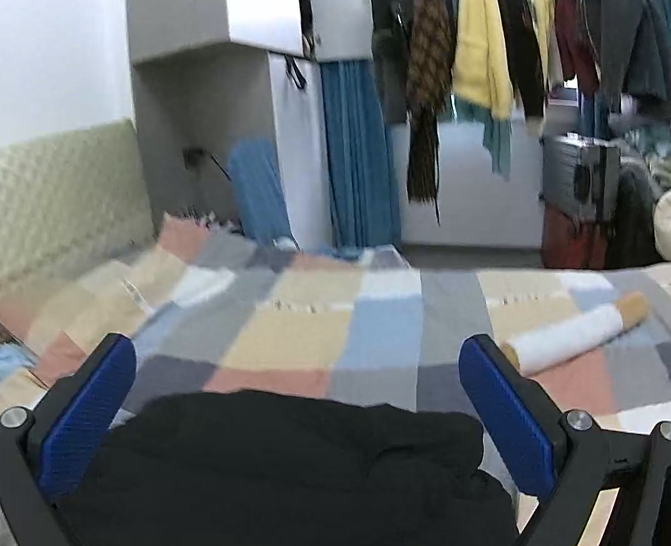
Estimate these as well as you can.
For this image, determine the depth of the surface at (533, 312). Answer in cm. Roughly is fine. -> About 84 centimeters
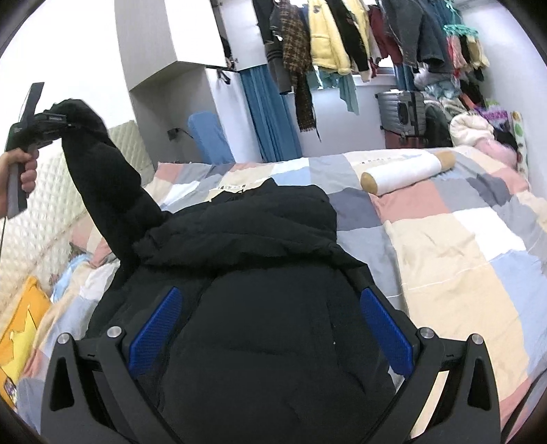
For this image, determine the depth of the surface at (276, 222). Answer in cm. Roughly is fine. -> About 36 centimeters
